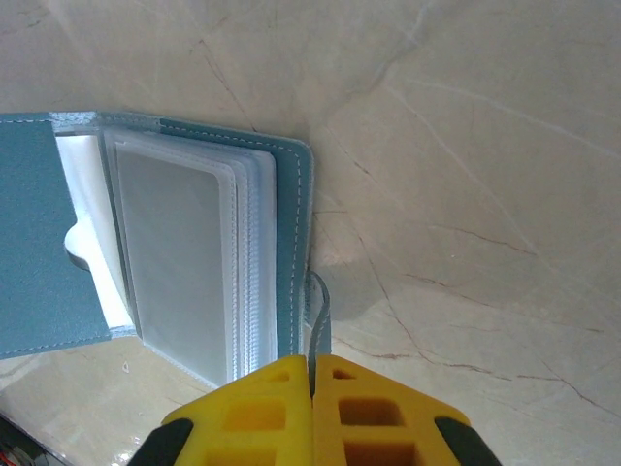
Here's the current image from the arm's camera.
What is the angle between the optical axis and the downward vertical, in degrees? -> 36
